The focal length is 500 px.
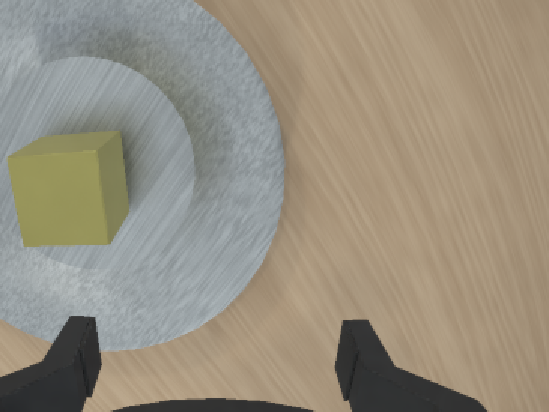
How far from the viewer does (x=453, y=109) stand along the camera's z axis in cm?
25.5

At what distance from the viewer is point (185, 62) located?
0.750 feet

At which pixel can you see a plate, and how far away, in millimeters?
[98,81], 236 millimeters

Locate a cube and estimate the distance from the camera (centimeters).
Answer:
(69,188), 20.9 centimeters

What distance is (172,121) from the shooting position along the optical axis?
9.68 inches

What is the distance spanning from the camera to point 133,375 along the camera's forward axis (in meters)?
0.304

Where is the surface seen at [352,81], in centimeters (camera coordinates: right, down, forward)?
(4.0, -6.3, 24.8)

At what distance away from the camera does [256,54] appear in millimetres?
241

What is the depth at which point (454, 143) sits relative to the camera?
0.262 m

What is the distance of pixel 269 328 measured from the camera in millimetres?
296

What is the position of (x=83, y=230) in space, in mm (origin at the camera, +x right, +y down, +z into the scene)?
(-87, 11, 216)

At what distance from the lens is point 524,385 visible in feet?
1.074
